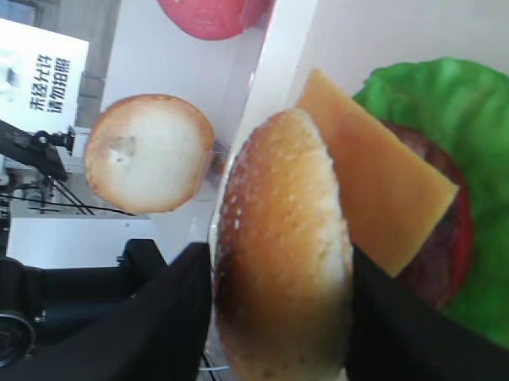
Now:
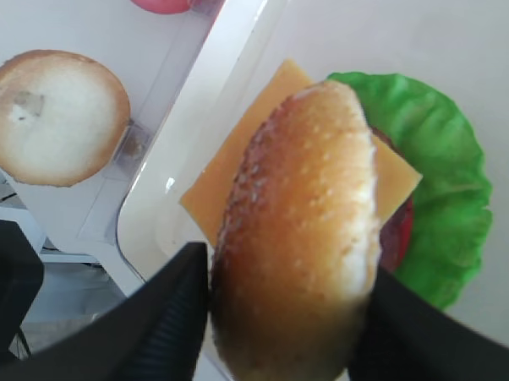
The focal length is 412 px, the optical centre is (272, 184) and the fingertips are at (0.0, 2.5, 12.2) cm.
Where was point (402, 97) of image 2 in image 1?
[453, 84]
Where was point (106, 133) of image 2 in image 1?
[196, 158]
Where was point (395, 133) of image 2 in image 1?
[448, 128]
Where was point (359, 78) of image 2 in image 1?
[404, 69]
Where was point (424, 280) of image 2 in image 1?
[493, 306]
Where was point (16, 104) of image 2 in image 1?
[112, 149]
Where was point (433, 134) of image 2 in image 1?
[492, 126]
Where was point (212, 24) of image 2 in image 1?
[264, 39]
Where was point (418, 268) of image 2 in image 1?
[486, 292]
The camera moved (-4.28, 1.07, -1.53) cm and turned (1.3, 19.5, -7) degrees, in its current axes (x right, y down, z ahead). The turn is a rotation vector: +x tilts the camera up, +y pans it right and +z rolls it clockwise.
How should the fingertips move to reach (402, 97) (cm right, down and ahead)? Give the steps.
Same point in image 1: (453, 84)
Lens distortion: small
Without the rotation = (453, 84) rotated by (-1.3, -19.5, 7) degrees = (311, 115)
Parallax in x = 311 - 402 = -91 px
Pixels from centre = 311 - 272 = 39 px
Depth = (focal length * move right - pixels from centre * move ahead) / parallax = (412 * (-4.28) - 39 * (-1.53)) / (-91) = (-1763.36 - (-59.67)) / (-91) = -1703.69 / (-91) = 18.7 cm
Right of the camera = (x - centre x) * depth / focal length = (402 - 272) * 18.7 / 412 = 5.9 cm
Down from the camera = (y - centre y) * depth / focal length = (97 - 184) * 18.7 / 412 = -3.9 cm
From the fingertips = (right, down, depth) - fingertips = (5.9, -3.9, 18.7) - (0.0, 2.5, 12.2) = (5.9, -6.4, 6.5) cm
If I closed now, would that point be between the fingertips? no
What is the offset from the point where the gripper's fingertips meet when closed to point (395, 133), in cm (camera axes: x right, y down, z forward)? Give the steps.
Same point in image 1: (448, 128)
Lens distortion: small
Without the rotation = (448, 128) rotated by (-1.3, -19.5, 7) degrees = (303, 154)
Parallax in x = 303 - 395 = -92 px
Pixels from centre = 303 - 272 = 31 px
Depth = (focal length * move right - pixels from centre * move ahead) / parallax = (412 * (-4.28) - 31 * (-1.53)) / (-92) = (-1763.36 - (-47.43)) / (-92) = -1715.93 / (-92) = 18.7 cm
Right of the camera = (x - centre x) * depth / focal length = (395 - 272) * 18.7 / 412 = 5.6 cm
Down from the camera = (y - centre y) * depth / focal length = (133 - 184) * 18.7 / 412 = -2.3 cm
From the fingertips = (right, down, depth) - fingertips = (5.6, -2.3, 18.7) - (0.0, 2.5, 12.2) = (5.6, -4.8, 6.5) cm
If I closed now, would that point be between the fingertips? no
